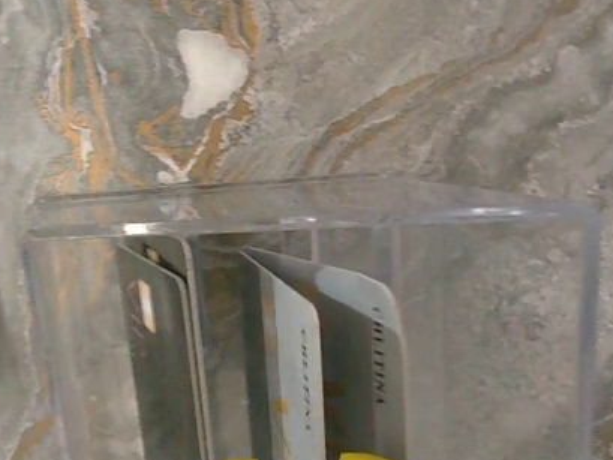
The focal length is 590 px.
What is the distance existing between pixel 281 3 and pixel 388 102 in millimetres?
36

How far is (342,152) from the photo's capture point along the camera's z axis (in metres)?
0.153

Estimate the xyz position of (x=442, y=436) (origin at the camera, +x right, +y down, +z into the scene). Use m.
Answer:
(0.039, 0.060, 0.167)

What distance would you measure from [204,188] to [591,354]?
117mm

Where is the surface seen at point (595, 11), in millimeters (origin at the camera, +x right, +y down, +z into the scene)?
(72, -55, 150)

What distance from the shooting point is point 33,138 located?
149mm

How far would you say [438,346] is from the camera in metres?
0.162

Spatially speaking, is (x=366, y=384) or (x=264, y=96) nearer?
(x=366, y=384)

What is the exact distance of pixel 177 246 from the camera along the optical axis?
0.386 ft

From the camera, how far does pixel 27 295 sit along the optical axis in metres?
0.156

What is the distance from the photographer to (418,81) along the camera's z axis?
15.1cm

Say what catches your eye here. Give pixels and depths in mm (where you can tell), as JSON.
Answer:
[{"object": "whitish card", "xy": [294, 373], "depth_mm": 90}, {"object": "dark card", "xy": [159, 360]}, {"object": "clear box", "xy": [318, 203]}]

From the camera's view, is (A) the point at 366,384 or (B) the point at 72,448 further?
(B) the point at 72,448

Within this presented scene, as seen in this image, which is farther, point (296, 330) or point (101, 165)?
point (101, 165)

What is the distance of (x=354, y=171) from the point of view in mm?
154

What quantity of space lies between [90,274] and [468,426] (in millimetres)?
114

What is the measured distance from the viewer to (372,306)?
0.084 m

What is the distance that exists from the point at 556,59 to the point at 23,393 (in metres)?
0.169
